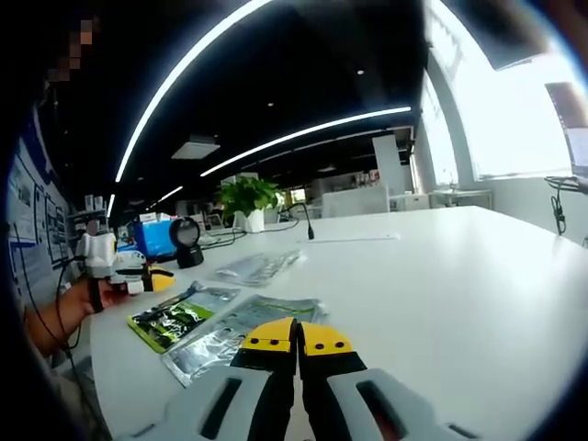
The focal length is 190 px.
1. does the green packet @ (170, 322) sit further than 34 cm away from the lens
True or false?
False.
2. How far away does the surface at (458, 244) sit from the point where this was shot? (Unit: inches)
11.1
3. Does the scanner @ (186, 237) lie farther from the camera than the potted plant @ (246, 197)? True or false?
False.
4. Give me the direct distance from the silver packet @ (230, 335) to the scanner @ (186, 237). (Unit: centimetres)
39.4
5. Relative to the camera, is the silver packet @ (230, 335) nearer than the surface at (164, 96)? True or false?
True.
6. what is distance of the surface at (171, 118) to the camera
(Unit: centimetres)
240.2
